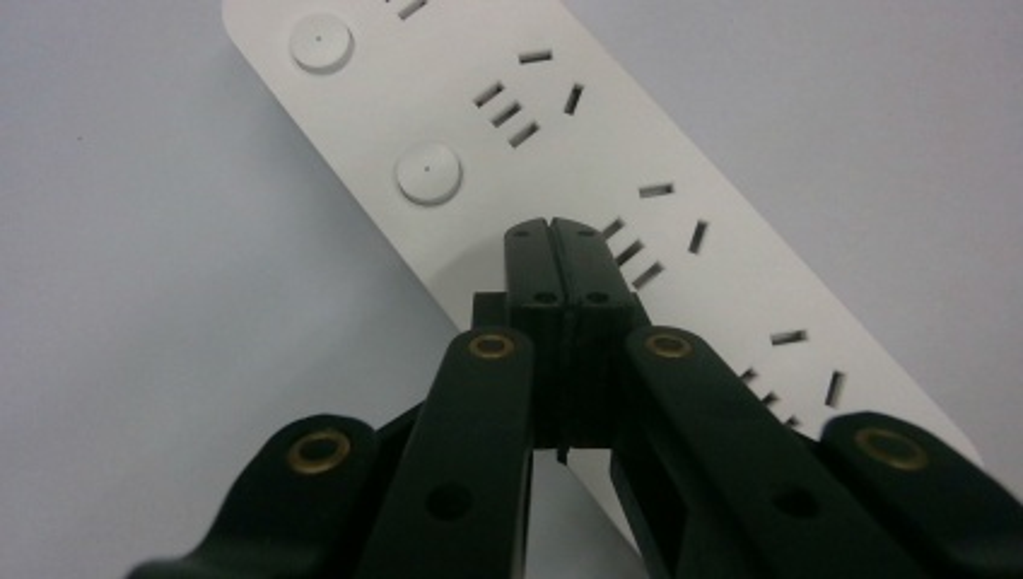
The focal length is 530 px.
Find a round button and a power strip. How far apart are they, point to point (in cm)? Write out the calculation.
Round button: pixel (322, 34), depth ≈ 12.2 cm
Power strip: pixel (481, 126), depth ≈ 11.9 cm
Gap in the image plane ≈ 4.4 cm
Depth gap = 12.2 - 11.9 = 0.3 cm
Total distance = sqrt(gap in the image plane^2 + depth gap^2) = sqrt(4.4^2 + 0.3^2) = 4.4 cm
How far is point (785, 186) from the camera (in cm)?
14.8
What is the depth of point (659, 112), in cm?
12.0
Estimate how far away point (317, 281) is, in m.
0.15
